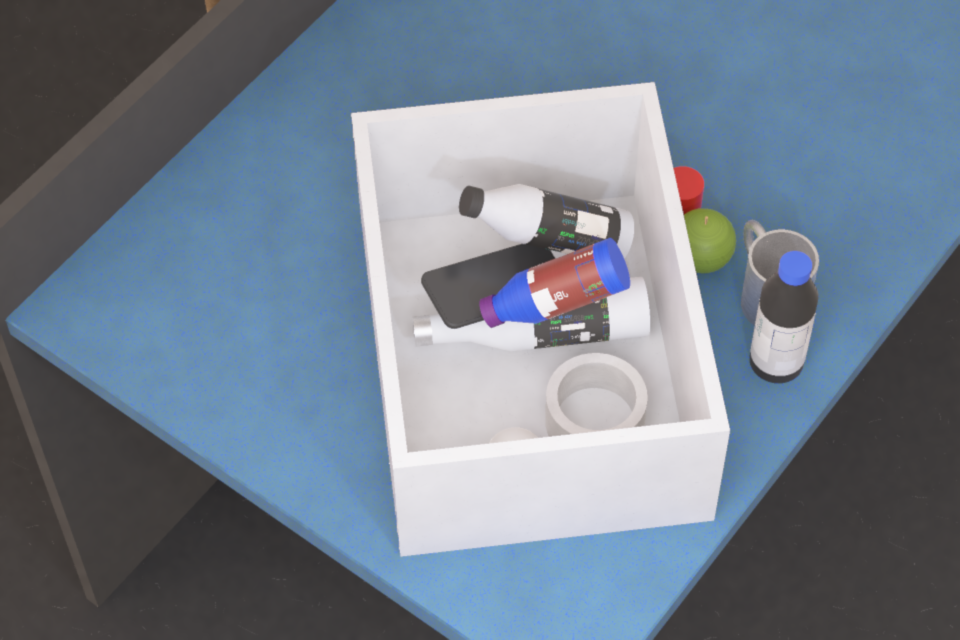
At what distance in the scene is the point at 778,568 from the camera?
2766 mm

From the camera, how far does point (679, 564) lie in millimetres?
2043

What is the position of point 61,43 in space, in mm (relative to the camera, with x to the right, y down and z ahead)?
(-626, -414, 3250)

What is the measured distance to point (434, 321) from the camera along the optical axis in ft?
7.013

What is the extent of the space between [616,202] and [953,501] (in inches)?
31.71

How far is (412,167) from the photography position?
218.7cm

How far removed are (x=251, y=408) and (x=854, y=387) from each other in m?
1.060

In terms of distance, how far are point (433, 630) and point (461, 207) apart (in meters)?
0.794

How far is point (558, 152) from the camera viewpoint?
2.196 m

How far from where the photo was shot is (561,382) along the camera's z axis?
6.886 ft

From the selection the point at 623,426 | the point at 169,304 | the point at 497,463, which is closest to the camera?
the point at 497,463

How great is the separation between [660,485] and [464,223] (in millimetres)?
406

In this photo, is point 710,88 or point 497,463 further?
point 710,88

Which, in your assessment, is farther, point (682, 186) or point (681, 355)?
point (682, 186)

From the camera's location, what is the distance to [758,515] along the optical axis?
2.807 m

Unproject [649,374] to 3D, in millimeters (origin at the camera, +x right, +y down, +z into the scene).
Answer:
(168, 54, 2155)

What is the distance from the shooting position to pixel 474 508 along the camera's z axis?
6.524ft

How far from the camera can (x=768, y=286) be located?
205.7 centimetres

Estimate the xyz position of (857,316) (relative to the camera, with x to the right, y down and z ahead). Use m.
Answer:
(0.381, -0.004, 2.194)

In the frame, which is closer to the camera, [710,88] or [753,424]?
[753,424]

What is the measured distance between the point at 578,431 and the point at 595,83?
1.542 ft

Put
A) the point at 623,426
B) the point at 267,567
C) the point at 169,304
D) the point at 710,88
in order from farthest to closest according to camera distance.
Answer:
the point at 267,567, the point at 710,88, the point at 169,304, the point at 623,426

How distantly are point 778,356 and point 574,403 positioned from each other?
0.670 feet
